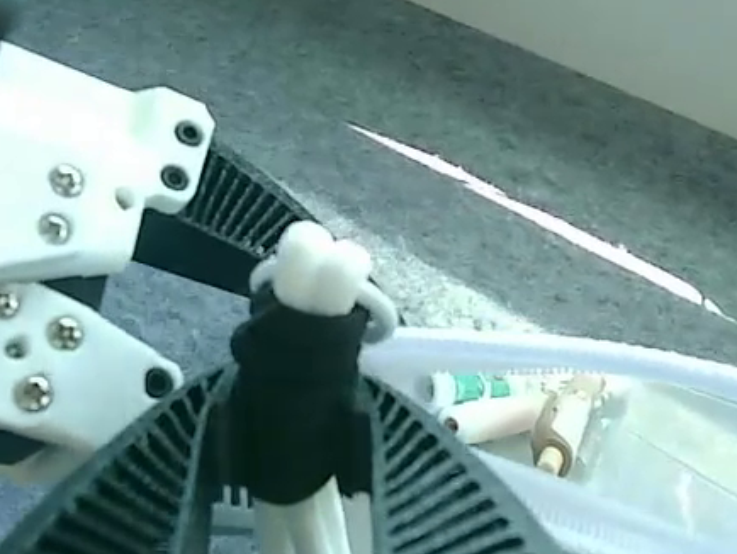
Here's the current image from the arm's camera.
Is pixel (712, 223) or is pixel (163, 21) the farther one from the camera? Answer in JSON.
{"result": "pixel (163, 21)"}
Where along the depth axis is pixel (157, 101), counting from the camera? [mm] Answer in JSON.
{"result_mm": 144}
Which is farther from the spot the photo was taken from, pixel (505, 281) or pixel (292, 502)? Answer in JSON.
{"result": "pixel (505, 281)"}
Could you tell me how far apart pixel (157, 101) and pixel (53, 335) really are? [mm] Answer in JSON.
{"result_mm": 50}
